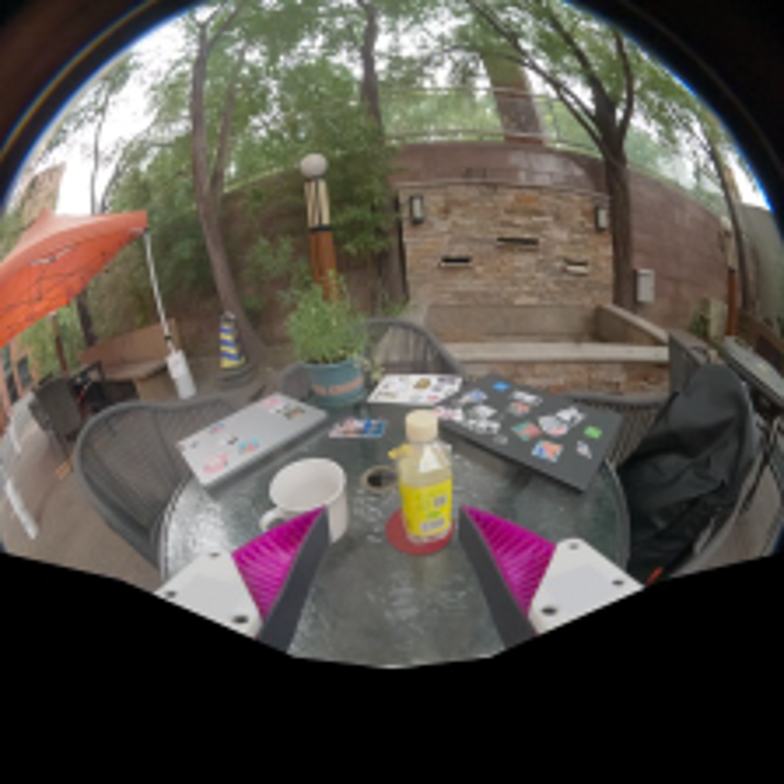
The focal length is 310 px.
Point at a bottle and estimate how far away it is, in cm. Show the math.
Pixel: (425, 460)
Opposite edges: (400, 476), (449, 476)
Apparent size = 449 − 400 = 49 px
Actual size ≈ 5.0 cm
Depth = focal length × actual size / apparent size = 310 × 5.0 / 49 = 31.6 cm
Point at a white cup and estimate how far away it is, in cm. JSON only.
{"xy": [302, 484], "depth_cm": 39.0}
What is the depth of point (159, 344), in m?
2.684
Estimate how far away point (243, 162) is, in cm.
221.1
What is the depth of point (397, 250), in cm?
272.7
